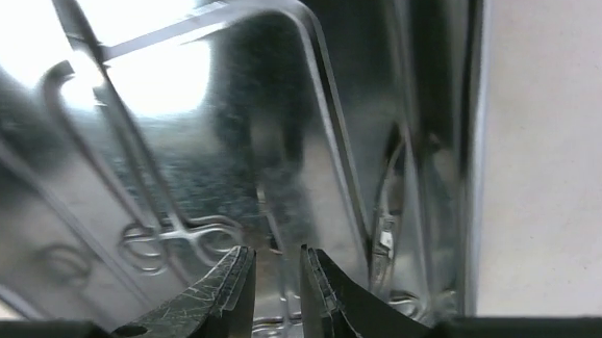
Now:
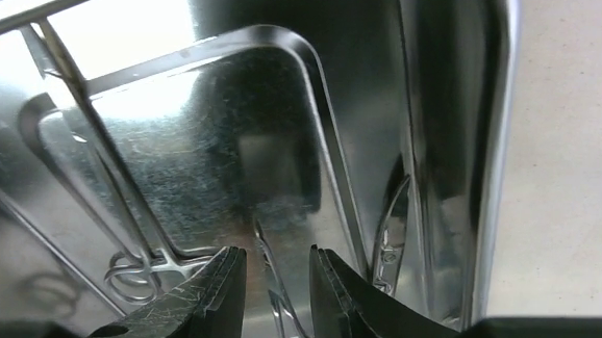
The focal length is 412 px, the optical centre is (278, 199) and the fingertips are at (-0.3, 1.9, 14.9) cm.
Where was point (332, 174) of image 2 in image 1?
[332, 138]
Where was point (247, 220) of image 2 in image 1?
[252, 186]
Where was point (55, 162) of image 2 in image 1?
[72, 128]
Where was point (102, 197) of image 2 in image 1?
[116, 163]
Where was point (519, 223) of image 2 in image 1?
[511, 189]
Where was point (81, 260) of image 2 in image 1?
[94, 230]
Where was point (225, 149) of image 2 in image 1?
[232, 113]
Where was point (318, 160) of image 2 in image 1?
[318, 124]
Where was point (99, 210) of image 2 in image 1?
[112, 178]
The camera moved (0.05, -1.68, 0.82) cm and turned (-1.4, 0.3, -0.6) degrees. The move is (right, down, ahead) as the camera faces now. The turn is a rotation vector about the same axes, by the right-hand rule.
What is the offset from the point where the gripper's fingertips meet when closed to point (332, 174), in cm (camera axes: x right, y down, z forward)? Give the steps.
Match in image 1: (332, 138)
Lens distortion: small
Without the rotation = (332, 138) rotated by (1.4, -0.3, 0.6) degrees = (331, 128)
Shift in y = 128 - 174 = -46 px
Pixels from centre = 128 - 199 = -71 px
Depth = (focal length · move down - pixels from centre · move ahead) / shift = (412 · (-1.68) - (-71) · 0.82) / (-46) = (-692.16 - (-58.22)) / (-46) = -633.94 / (-46) = 13.8 cm
Right of the camera = (x - centre x) · depth / focal length = (332 - 278) · 13.8 / 412 = 1.8 cm
Down from the camera = (y - centre y) · depth / focal length = (174 - 199) · 13.8 / 412 = -0.8 cm
From the fingertips = (right, down, depth) - fingertips = (1.8, -0.8, 13.8) - (-0.3, 1.9, 14.9) = (2.1, -2.7, -1.1) cm
Would the fingertips close on that exact spot? no
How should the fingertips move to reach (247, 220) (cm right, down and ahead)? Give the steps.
Match in image 1: (252, 186)
Lens distortion: small
Without the rotation = (252, 186) rotated by (1.4, -0.3, 0.6) degrees = (250, 176)
Shift in y = 176 - 220 = -44 px
Pixels from centre = 176 - 199 = -23 px
Depth = (focal length · move down - pixels from centre · move ahead) / shift = (412 · (-1.68) - (-23) · 0.82) / (-44) = (-692.16 - (-18.86)) / (-44) = -673.3 / (-44) = 15.3 cm
Right of the camera = (x - centre x) · depth / focal length = (247 - 278) · 15.3 / 412 = -1.2 cm
Down from the camera = (y - centre y) · depth / focal length = (220 - 199) · 15.3 / 412 = 0.8 cm
From the fingertips = (right, down, depth) - fingertips = (-1.2, 0.8, 15.3) - (-0.3, 1.9, 14.9) = (-0.9, -1.1, 0.4) cm
Would the fingertips close on that exact spot? maybe
